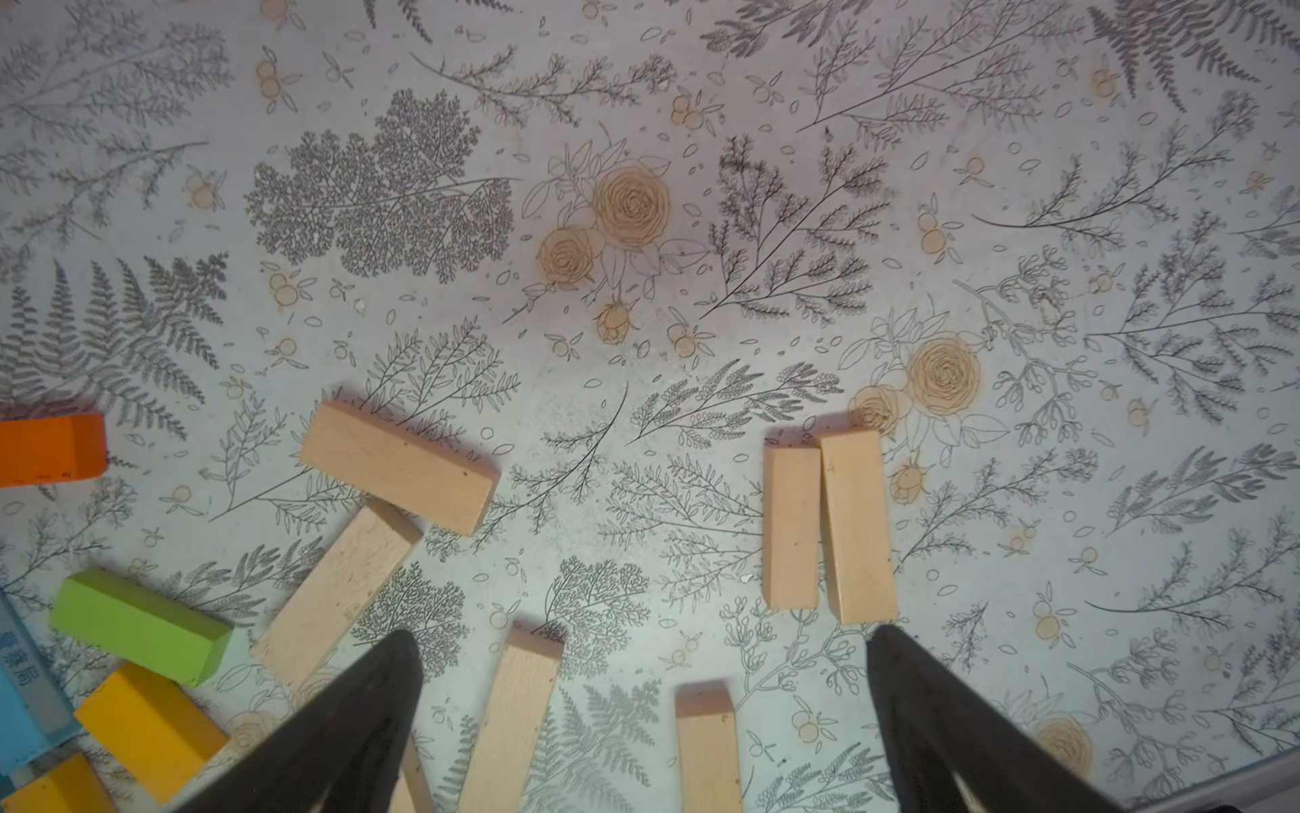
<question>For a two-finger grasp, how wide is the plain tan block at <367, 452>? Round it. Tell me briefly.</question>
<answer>I'd say 3 cm.</answer>
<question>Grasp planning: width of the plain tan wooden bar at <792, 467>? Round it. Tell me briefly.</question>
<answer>It measures about 3 cm.</answer>
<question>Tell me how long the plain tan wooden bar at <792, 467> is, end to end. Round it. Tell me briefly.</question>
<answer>It's about 8 cm long.</answer>
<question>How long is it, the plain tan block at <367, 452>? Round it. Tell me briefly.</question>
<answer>Roughly 9 cm.</answer>
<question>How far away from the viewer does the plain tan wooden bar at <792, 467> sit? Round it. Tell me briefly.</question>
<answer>About 23 cm.</answer>
